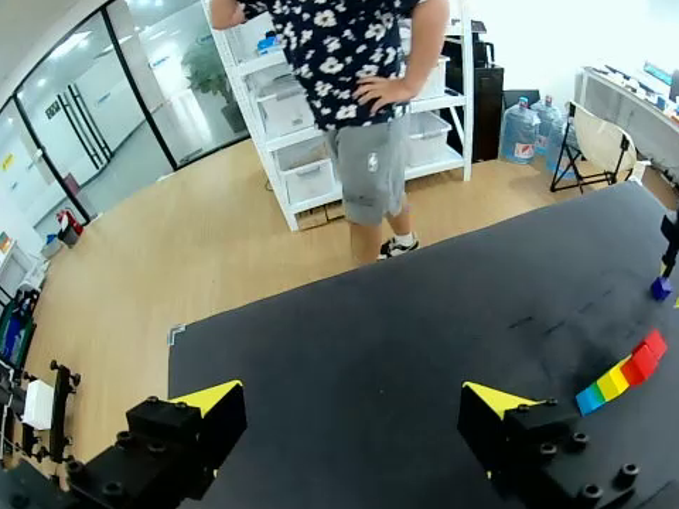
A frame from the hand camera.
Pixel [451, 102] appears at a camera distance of 1.3m.
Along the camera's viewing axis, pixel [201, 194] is 2.2m out.
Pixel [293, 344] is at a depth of 0.4m.
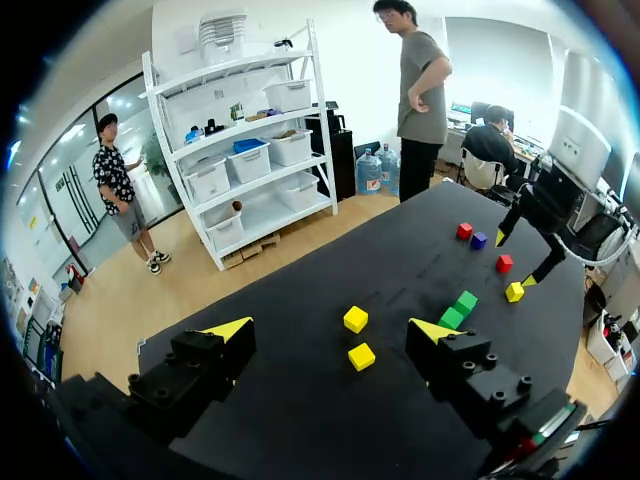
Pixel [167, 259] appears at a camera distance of 1.6m.
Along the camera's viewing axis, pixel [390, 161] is 1.9m out.
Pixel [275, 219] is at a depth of 1.6m.
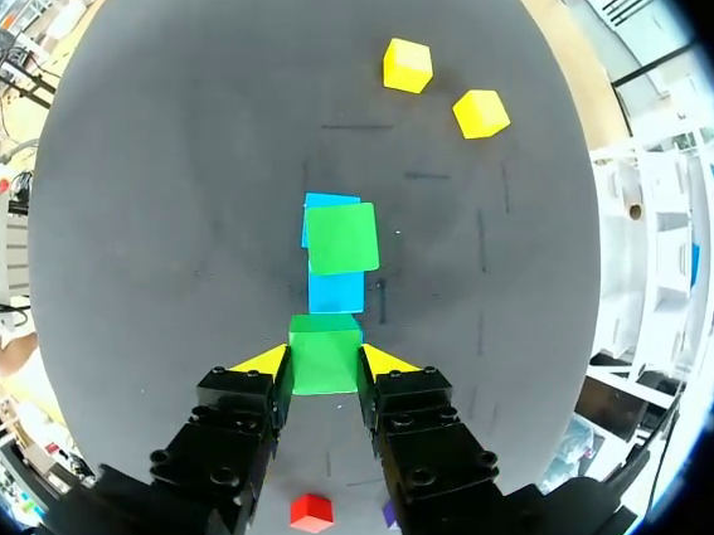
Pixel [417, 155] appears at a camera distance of 0.2m.
